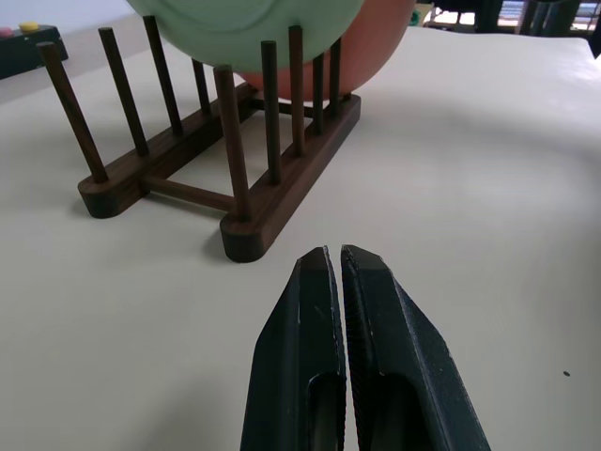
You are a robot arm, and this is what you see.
### Please determine how far apart the rack at (x=254, y=226) and point (x=257, y=25) are. Answer in a sentence.
The straight-line distance between the rack at (x=254, y=226) and point (x=257, y=25) is 122 mm.

### Please determine how far apart point (x=236, y=25) and point (x=485, y=256) are. Answer in a sentence.
The straight-line distance between point (x=236, y=25) and point (x=485, y=256) is 197 mm.

### Please determine how far apart point (x=389, y=209) and point (x=423, y=334) are. Answer in a sentence.
The straight-line distance between point (x=389, y=209) and point (x=423, y=334) is 173 mm.

### Please determine how far apart point (x=271, y=332) and point (x=166, y=206) are. Answer in a sentence.
The straight-line distance between point (x=271, y=332) and point (x=166, y=206) is 194 mm.

### Depth comparison between the rack at (x=254, y=226) and point (x=271, y=332): which is farther? Answer in a sentence.
Comparing how far the rack at (x=254, y=226) and point (x=271, y=332) are from the camera, the farther is the rack at (x=254, y=226).

### Camera distance of point (x=423, y=334)? Answer in a sentence.
From the lens, point (x=423, y=334) is about 67 mm away.

### Estimate the camera's range to point (x=485, y=256). Answer in a sentence.
Point (x=485, y=256) lies at roughly 197 mm from the camera.

